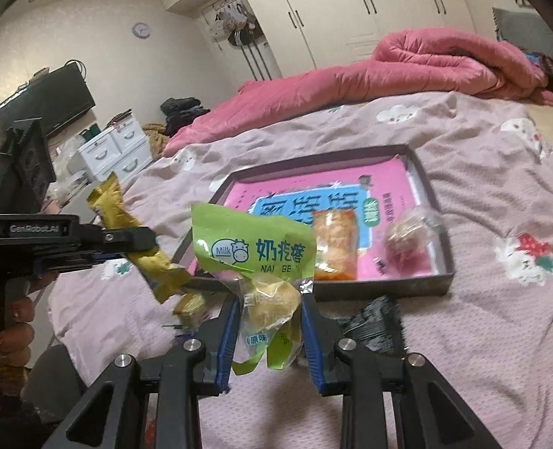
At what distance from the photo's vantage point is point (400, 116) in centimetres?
40.0

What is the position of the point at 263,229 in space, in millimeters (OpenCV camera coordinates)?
(-7, 3, 124)

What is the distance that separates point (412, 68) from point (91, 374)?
1035 mm

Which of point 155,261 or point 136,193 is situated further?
point 136,193

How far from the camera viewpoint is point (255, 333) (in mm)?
106

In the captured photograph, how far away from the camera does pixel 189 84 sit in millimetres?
2315

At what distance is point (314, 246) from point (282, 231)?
0.023 meters

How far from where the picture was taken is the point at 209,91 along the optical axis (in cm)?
263.3

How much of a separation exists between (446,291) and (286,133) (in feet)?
1.529

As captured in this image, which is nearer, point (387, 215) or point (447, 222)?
point (447, 222)

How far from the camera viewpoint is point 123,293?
0.302 m

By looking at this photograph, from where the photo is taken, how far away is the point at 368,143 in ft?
1.165

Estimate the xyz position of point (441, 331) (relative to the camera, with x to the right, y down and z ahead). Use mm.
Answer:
(125, 77, 129)

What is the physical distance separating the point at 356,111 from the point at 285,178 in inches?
10.12

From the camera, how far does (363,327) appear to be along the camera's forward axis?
0.476 feet

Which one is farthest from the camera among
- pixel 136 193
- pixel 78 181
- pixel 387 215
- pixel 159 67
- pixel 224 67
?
pixel 224 67

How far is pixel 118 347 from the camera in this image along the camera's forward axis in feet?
0.728

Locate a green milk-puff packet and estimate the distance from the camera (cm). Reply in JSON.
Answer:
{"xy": [252, 255], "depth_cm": 11.9}
